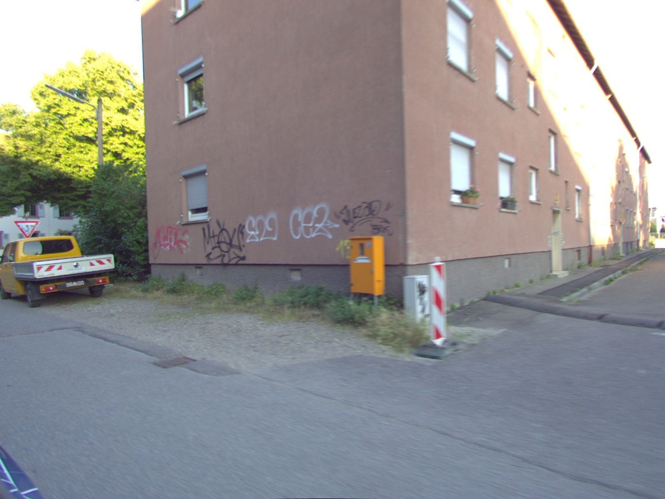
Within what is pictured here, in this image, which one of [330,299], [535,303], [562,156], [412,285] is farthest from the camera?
[562,156]

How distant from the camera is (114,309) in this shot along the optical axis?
34.2ft

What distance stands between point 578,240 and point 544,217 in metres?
5.22

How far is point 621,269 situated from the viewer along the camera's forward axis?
57.9 ft

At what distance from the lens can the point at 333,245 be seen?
8.02 meters

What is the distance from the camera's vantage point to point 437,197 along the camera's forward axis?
7.73 metres

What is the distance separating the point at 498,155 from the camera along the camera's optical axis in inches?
409

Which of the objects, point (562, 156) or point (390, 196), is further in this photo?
point (562, 156)

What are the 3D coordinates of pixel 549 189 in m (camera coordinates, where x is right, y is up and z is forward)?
(7.32, 1.97, 14.13)

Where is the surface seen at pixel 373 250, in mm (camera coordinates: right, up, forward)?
(680, -26, 6895)

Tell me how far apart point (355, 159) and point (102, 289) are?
9.30m

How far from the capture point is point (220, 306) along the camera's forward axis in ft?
31.3

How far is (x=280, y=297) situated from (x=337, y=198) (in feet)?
8.12

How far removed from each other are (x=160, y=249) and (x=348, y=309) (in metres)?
7.75

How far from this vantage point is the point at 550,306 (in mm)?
8375

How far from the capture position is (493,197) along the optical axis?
9983 millimetres

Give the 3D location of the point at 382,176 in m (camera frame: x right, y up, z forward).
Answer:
(0.86, 1.23, 7.21)

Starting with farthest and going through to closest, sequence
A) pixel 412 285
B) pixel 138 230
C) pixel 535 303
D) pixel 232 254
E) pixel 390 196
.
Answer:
pixel 138 230 → pixel 232 254 → pixel 535 303 → pixel 390 196 → pixel 412 285

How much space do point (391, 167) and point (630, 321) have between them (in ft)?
15.3

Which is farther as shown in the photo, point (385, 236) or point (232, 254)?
point (232, 254)

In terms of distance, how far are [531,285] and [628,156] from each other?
90.8 feet

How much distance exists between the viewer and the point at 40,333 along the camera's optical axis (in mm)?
7879

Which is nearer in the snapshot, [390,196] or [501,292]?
[390,196]
